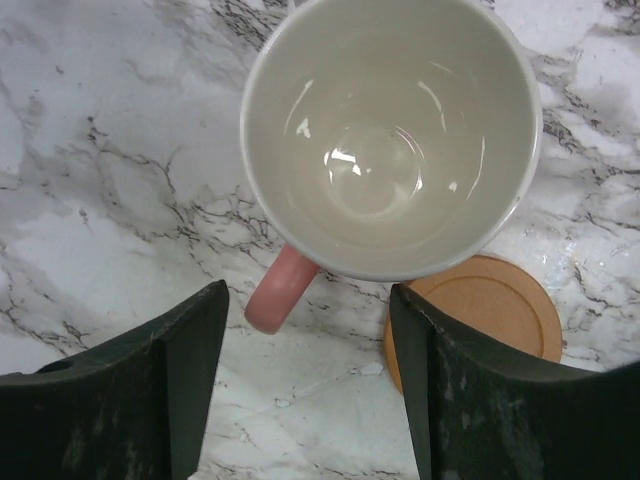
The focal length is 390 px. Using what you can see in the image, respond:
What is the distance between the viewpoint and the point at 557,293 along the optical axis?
0.661 ft

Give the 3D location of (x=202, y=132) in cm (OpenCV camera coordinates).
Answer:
(-6.6, -6.0, 21.4)

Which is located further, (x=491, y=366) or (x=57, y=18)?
(x=57, y=18)

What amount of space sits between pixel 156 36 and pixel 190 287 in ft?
0.458

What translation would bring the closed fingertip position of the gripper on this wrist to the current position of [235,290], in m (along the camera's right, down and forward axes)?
(-0.043, 0.007, 0.068)

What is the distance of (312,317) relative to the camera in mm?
214

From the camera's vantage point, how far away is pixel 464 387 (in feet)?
0.236

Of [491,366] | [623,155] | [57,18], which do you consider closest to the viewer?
[491,366]

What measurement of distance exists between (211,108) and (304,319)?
0.126m

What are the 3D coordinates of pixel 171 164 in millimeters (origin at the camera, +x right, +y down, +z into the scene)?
(-84, -43, 216)

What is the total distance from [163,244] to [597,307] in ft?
0.769

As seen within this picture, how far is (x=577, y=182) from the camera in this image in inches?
7.78

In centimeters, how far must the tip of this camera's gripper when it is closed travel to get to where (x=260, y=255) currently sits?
7.3

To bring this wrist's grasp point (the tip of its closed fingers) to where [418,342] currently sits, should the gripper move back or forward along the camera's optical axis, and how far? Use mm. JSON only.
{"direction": "back", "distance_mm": 43}

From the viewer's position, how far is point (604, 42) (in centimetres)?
19.3

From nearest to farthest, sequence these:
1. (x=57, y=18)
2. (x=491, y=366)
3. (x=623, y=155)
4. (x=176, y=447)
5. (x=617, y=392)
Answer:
(x=617, y=392)
(x=491, y=366)
(x=176, y=447)
(x=623, y=155)
(x=57, y=18)

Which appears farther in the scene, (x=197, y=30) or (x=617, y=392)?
(x=197, y=30)

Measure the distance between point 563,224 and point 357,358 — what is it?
0.128 metres

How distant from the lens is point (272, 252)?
0.214 m

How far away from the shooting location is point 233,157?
0.213 meters

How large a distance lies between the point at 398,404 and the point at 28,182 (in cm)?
24.5

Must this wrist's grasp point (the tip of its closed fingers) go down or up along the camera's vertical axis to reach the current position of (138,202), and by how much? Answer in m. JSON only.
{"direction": "up", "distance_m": 0.042}

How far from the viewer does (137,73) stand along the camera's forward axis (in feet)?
0.706

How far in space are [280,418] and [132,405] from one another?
0.517 ft

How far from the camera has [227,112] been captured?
0.695 ft

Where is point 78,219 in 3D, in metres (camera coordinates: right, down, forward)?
(-0.141, -0.013, 0.223)
